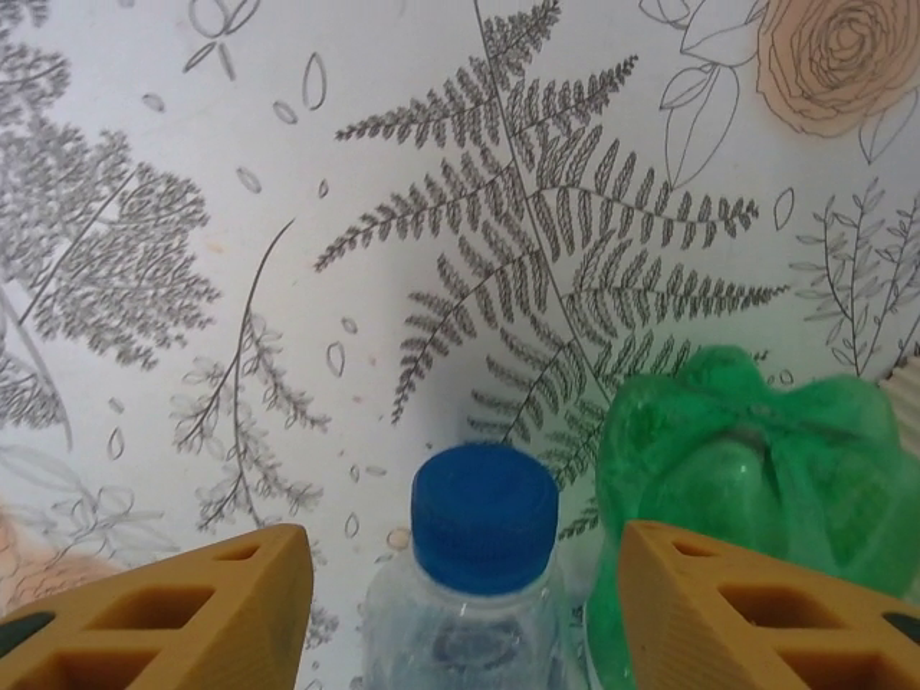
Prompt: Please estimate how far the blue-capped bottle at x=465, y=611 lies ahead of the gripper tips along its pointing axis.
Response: Around 1.6cm to go.

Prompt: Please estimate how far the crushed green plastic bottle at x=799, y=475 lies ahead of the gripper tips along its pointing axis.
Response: Around 1.4cm to go.

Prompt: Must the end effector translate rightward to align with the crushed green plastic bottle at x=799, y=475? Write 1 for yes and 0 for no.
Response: 1

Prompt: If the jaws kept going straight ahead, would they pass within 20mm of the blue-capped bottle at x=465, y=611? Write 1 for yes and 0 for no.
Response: 0

